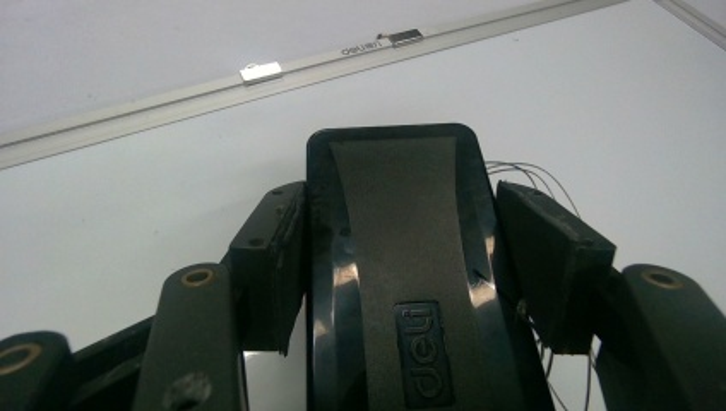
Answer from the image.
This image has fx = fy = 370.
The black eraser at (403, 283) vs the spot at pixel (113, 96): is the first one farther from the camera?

Nope

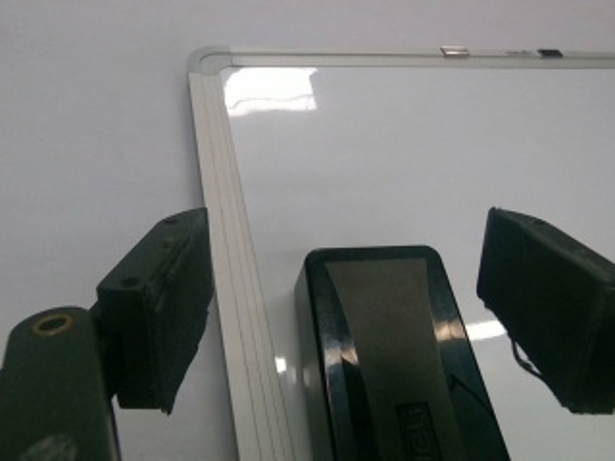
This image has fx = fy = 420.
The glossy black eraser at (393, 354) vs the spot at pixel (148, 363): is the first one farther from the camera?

Yep

